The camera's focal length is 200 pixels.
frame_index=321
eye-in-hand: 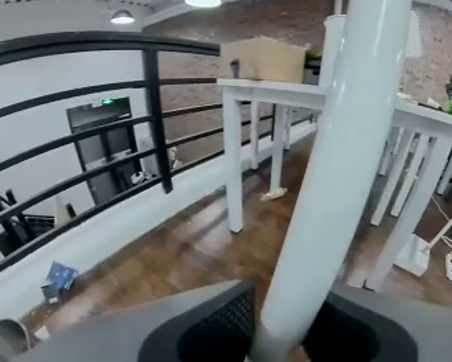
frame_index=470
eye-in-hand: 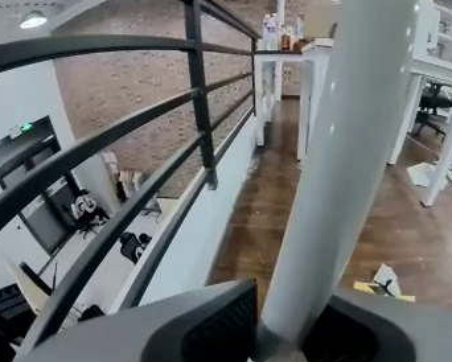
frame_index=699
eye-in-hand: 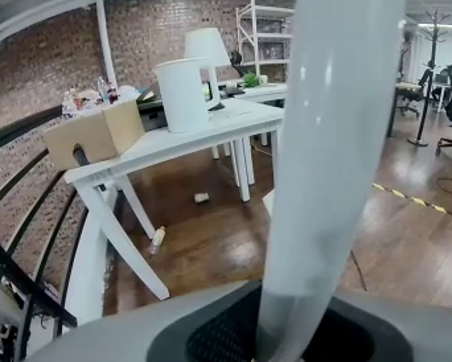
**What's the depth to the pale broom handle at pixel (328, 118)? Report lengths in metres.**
0.05

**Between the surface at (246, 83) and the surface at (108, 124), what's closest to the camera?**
surface at (108, 124)

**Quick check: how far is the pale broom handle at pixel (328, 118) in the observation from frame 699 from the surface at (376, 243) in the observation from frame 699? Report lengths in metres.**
1.28

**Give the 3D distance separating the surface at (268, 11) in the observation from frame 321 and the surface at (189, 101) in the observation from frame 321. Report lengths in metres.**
2.84

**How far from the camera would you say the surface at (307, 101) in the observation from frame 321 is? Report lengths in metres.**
0.57

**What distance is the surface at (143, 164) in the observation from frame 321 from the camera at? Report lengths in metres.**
6.86

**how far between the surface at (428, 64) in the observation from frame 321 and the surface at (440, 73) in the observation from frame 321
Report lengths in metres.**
0.24

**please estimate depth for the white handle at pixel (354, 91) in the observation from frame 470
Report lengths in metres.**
0.05

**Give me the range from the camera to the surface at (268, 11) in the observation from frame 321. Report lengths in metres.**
2.96

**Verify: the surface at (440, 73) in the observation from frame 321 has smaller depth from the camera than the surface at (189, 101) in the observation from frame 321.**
yes

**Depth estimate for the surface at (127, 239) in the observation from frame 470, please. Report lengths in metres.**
3.65

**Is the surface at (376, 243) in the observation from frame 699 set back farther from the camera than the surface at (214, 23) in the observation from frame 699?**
no

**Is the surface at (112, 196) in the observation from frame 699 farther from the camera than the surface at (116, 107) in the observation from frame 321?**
no

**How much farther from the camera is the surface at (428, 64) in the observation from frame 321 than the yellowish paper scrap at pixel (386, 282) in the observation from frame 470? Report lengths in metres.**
1.22

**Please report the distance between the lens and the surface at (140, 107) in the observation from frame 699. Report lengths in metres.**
0.76

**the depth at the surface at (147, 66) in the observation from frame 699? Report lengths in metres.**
2.92

